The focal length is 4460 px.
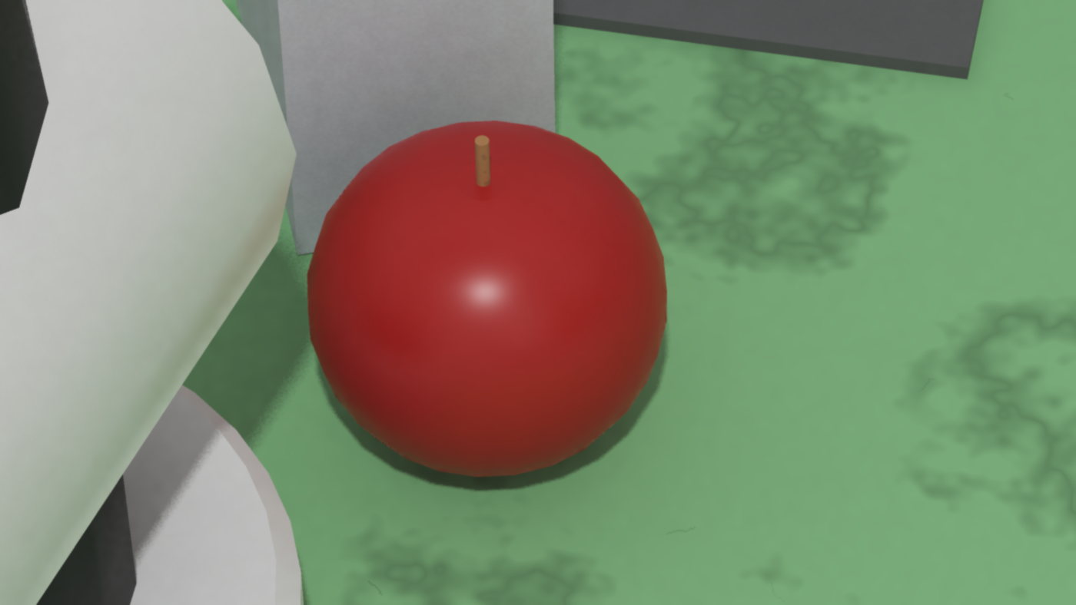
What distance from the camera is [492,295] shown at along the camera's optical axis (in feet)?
2.526

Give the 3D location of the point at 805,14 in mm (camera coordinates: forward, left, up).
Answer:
(890, -53, 58)

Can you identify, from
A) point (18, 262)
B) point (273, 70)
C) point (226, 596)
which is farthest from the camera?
point (273, 70)

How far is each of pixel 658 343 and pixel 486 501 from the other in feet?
0.145

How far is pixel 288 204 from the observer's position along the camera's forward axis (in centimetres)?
85.1

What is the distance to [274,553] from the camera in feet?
2.477

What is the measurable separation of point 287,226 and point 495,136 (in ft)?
0.259

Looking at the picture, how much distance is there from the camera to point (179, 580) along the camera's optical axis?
0.751m

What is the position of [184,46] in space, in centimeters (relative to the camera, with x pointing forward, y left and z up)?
(68.9, 5.5, 4.0)

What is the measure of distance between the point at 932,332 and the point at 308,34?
0.428 feet

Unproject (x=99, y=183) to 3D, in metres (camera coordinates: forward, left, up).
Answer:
(0.671, 0.066, 0.018)

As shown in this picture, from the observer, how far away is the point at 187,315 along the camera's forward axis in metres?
0.691

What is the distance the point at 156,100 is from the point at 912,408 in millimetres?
196

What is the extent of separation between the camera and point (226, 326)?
2.750 ft

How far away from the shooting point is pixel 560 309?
772mm

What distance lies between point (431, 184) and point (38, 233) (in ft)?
0.435

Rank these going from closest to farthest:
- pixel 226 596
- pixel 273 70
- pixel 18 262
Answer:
pixel 18 262 < pixel 226 596 < pixel 273 70

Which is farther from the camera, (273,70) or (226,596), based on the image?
(273,70)

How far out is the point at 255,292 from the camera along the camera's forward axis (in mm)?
844

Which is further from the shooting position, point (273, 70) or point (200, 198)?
point (273, 70)

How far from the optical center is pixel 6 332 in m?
0.652

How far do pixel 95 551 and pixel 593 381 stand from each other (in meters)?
0.106

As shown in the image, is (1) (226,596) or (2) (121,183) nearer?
(2) (121,183)
